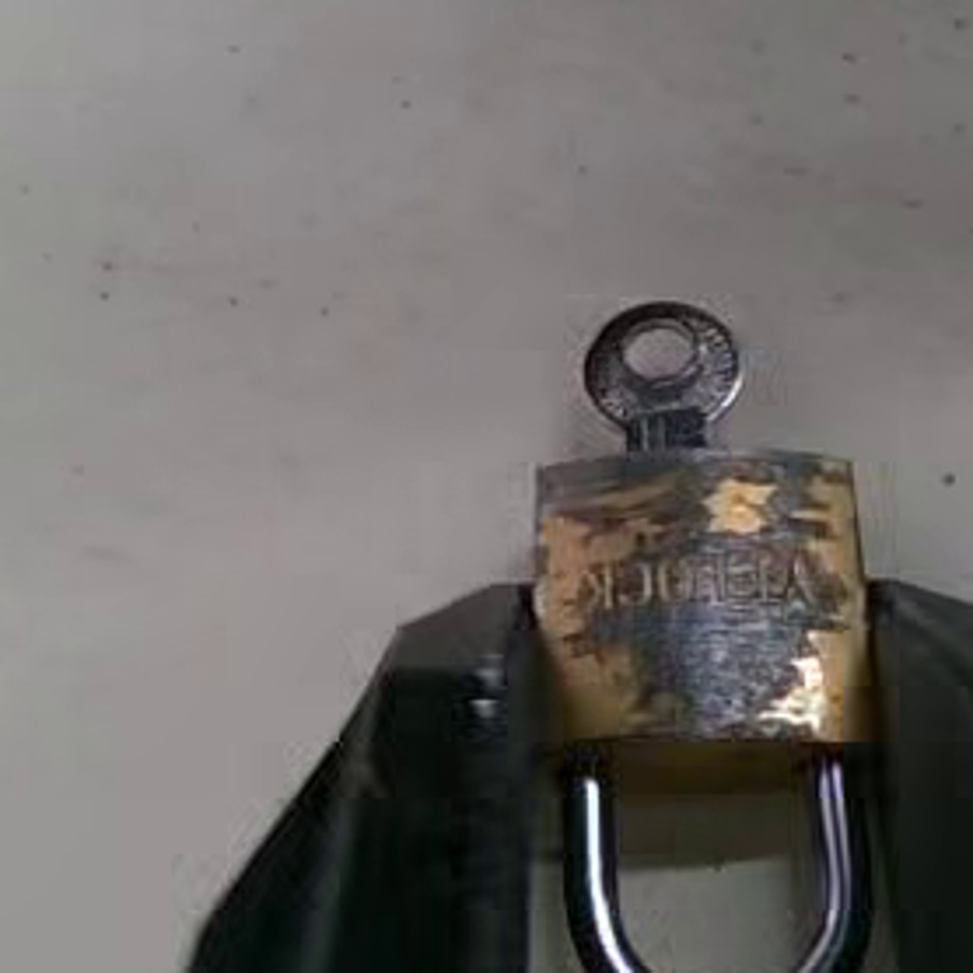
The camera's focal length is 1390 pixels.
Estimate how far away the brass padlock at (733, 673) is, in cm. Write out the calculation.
Actual size ≈ 2.1 cm
Endpoints: (549, 687), (867, 663)
Apparent size = √((867 - 549)² + (687 - 663)²) = 319 px
Depth = focal length × actual size / apparent size = 1390 × 2.1 / 319 = 9.2 cm
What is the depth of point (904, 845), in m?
0.084
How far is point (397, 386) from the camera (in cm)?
11.0
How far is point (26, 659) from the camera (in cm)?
10.1
